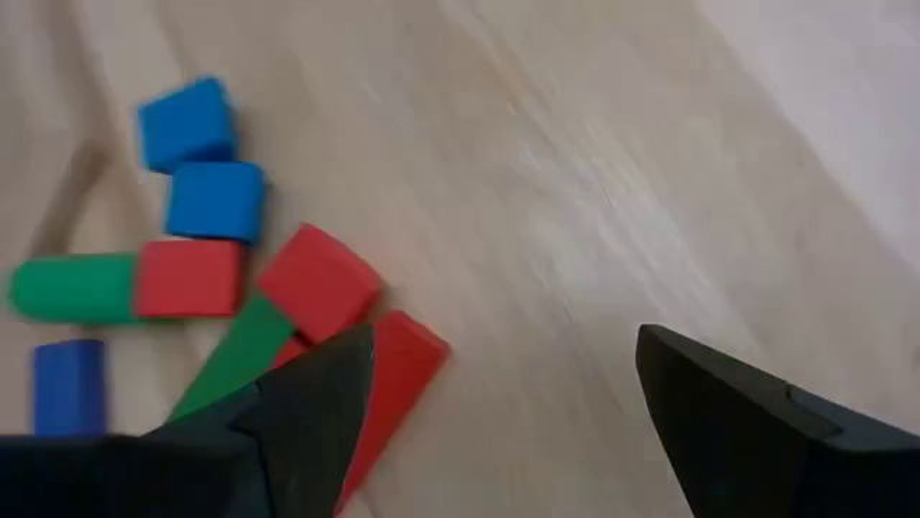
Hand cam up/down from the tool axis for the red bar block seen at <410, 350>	down
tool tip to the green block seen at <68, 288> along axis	0.071 meters
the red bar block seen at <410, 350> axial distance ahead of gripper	0.042 meters
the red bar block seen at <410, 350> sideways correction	0.029 meters to the left
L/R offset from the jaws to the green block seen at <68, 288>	0.168 meters to the left
